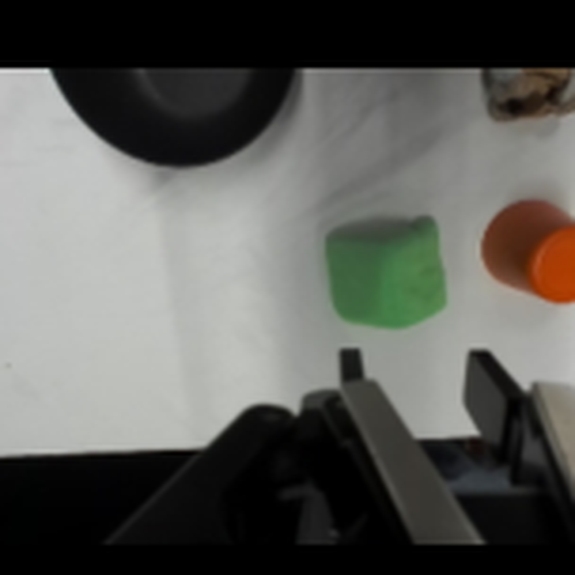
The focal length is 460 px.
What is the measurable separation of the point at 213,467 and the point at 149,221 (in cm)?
36.2

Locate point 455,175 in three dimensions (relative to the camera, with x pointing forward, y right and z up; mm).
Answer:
(387, 145, 96)

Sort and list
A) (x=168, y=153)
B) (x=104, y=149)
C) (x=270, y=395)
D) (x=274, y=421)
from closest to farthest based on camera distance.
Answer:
(x=274, y=421), (x=168, y=153), (x=104, y=149), (x=270, y=395)

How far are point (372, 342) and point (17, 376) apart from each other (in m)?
0.353

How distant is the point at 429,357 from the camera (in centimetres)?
43.0

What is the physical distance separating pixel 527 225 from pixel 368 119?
15.5 cm

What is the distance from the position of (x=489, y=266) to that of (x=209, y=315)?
260 mm

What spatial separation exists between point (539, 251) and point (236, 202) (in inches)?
9.79

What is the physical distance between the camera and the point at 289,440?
10.3 cm

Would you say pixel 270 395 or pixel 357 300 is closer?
pixel 357 300

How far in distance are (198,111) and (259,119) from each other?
70 millimetres

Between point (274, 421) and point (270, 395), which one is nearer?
point (274, 421)

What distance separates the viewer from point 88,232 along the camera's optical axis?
43.1 centimetres

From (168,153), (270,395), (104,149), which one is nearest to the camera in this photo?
(168,153)

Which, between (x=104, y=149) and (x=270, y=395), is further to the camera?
(x=270, y=395)

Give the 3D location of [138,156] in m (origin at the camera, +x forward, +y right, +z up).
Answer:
(0.351, -0.108, 0.095)

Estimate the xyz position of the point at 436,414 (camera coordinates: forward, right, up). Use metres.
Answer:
(0.443, 0.150, -0.128)

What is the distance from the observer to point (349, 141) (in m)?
0.390

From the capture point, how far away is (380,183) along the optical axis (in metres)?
0.395

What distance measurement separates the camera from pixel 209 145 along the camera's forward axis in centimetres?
36.5

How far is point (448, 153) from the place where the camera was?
384 mm

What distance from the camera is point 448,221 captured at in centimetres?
39.7

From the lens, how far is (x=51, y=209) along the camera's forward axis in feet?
1.408
